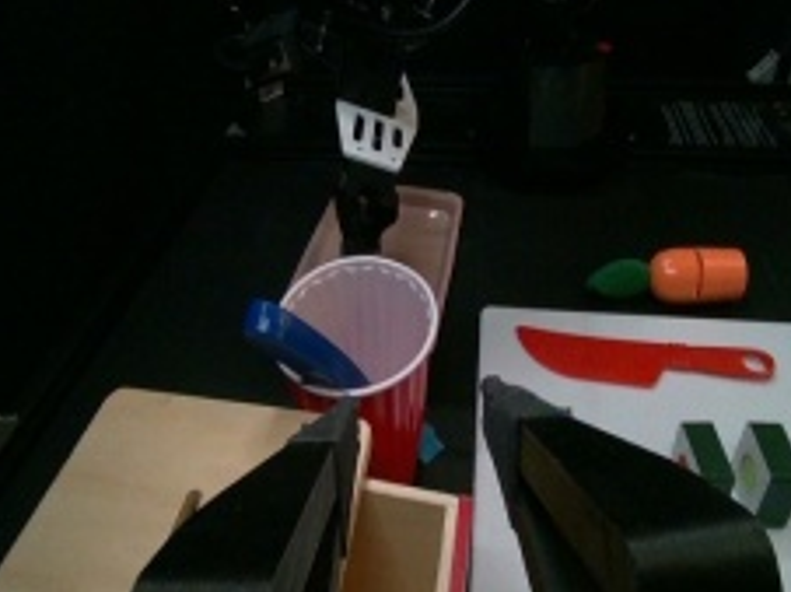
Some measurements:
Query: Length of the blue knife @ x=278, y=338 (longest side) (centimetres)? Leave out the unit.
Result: 6.1
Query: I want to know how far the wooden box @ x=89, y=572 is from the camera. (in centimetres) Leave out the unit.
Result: 21.3
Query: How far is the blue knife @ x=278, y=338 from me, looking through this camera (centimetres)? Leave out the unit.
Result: 23.6
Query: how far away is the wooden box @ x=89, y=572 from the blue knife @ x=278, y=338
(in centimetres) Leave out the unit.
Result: 10.2
